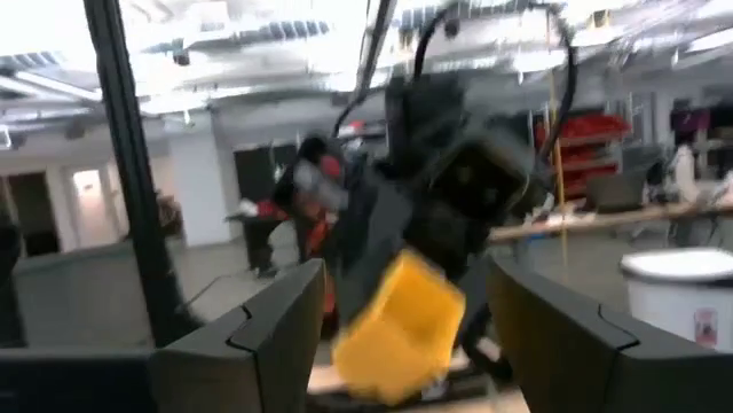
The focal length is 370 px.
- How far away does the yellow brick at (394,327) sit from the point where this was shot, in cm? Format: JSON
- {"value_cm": 12}
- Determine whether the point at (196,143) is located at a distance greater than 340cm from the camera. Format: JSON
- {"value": true}
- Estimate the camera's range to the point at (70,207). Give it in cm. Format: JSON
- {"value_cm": 424}
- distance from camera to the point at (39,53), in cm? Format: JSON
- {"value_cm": 345}
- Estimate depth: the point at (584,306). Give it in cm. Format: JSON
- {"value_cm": 7}
